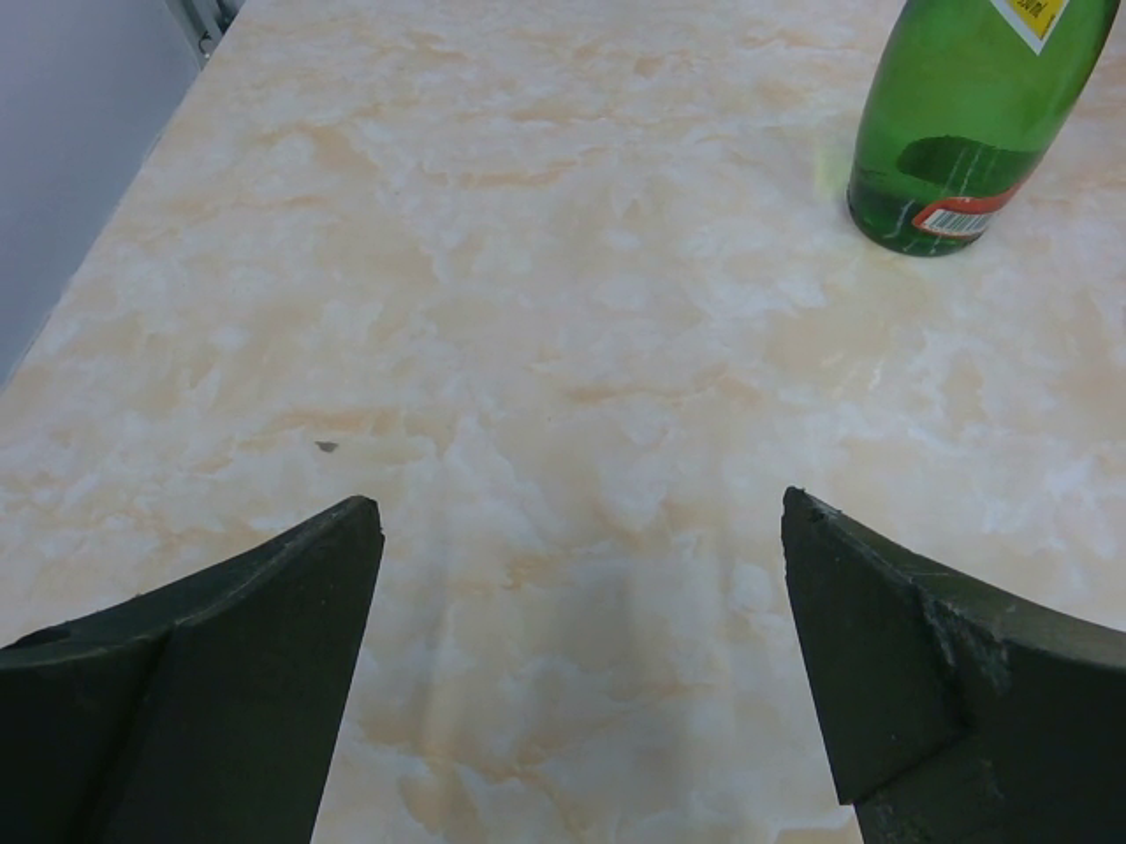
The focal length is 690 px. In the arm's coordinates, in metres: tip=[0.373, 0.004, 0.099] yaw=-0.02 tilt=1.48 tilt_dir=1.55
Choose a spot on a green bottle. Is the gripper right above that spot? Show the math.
Green bottle: pixel (979, 83)
Spot straight below the gripper: (590, 633)
Gap right in the image: about 0.133 m
Gap up in the image: about 0.152 m
Image right, in the arm's axes = (cos(yaw), sin(yaw)) = (cos(-0.02), sin(-0.02)) = (1.000, -0.020)
Image up, in the arm's axes = (-sin(yaw), cos(yaw)) = (0.020, 1.000)
Move = gap right * image right + gap up * image up = 0.133 * (1.000, -0.020) + 0.152 * (0.020, 1.000) = (0.136, 0.149) m
Target = tip + move = (0.373, 0.004) + (0.136, 0.149) = (0.509, 0.153) m
Length of the move = sqrt(0.136^2 + 0.149^2) = 0.202 m
Lined up (within 0.02 m)? 0.202 >= 0.02, so no
